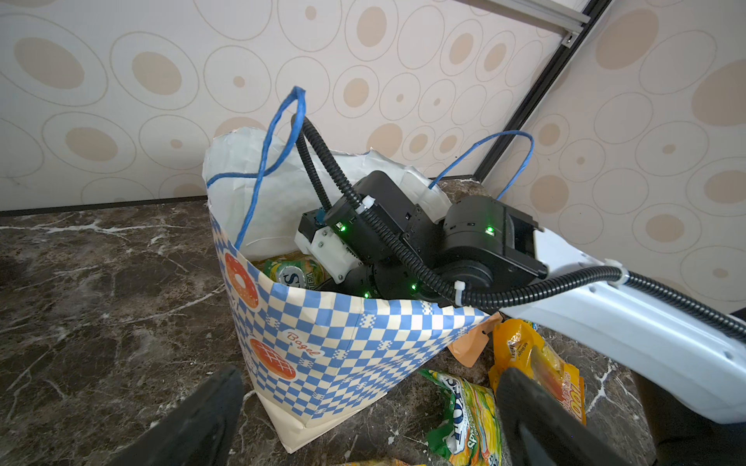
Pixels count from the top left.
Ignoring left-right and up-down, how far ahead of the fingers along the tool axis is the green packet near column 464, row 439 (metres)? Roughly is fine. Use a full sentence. Projected onto the approach axis, the distance from the fingertips to the green packet near column 464, row 439 comes to 0.12 metres.
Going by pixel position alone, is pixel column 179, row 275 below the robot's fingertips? No.
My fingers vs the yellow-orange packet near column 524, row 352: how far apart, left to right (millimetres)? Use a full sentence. Seen from the wrist camera, the yellow-orange packet near column 524, row 352 is offset from the fingertips by 258 millimetres right.
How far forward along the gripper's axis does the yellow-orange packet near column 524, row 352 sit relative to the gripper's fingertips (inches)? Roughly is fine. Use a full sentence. For the fingertips to be even with the yellow-orange packet near column 524, row 352, the arm must advance 9 inches.
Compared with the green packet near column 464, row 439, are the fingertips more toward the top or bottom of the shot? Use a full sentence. The fingertips are nearer the top of the shot than the green packet near column 464, row 439.
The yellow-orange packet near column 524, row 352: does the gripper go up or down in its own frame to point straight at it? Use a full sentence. In the gripper's own frame, the vertical direction toward the yellow-orange packet near column 524, row 352 is down.
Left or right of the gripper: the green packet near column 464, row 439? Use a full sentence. The lateral correction needed for the green packet near column 464, row 439 is to the right.
